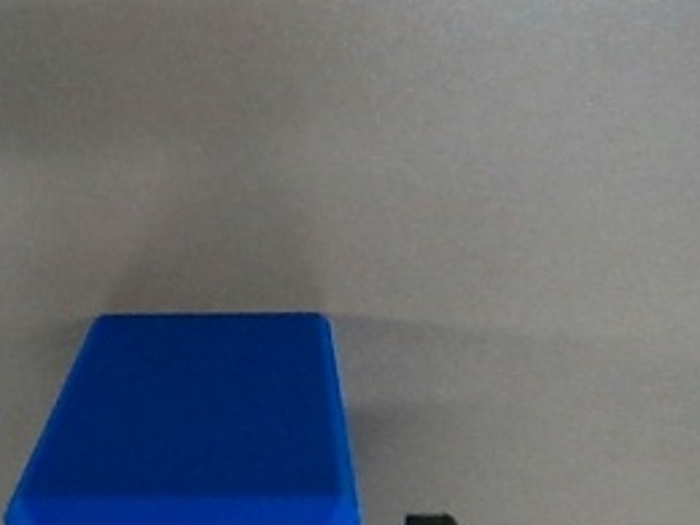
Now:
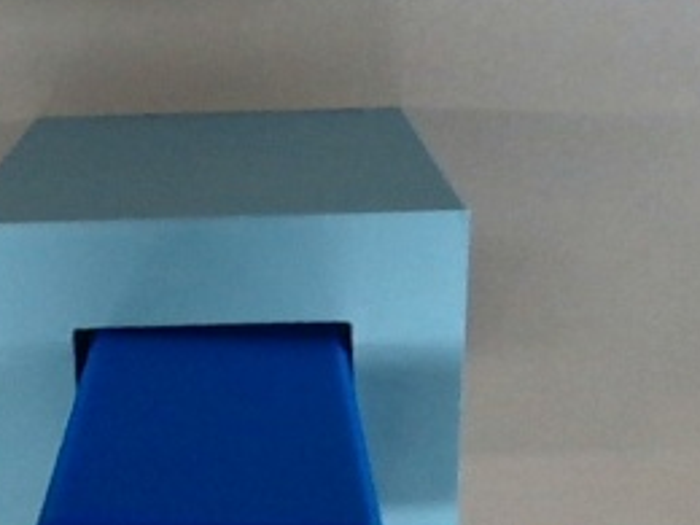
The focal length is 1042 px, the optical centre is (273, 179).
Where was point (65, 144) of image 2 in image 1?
out of view
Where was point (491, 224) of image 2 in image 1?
out of view
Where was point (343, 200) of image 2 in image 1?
out of view
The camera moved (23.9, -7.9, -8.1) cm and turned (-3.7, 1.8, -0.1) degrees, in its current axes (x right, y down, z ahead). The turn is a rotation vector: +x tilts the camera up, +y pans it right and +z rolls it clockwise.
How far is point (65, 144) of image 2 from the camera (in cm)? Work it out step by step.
Same point in image 1: out of view, so can't triangulate
Estimated depth: about 23.1 cm
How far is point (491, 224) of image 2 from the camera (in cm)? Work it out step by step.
Same point in image 1: out of view, so can't triangulate
Estimated depth: about 26.5 cm
